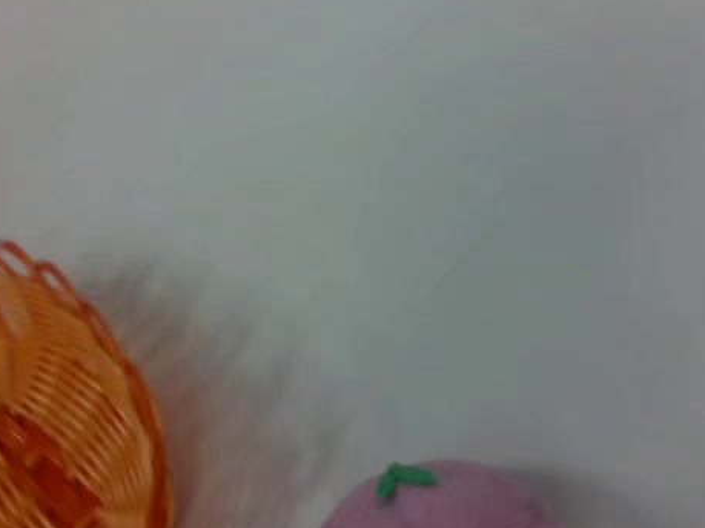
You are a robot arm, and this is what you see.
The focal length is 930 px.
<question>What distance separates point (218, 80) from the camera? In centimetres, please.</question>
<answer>40.3</answer>
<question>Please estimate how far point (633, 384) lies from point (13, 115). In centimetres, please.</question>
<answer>33.6</answer>
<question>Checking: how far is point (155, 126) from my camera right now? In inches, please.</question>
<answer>16.0</answer>
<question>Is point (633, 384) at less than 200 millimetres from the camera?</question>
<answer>No</answer>
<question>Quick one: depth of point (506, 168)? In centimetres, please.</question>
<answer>31.3</answer>
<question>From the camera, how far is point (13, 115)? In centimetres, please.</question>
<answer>46.2</answer>
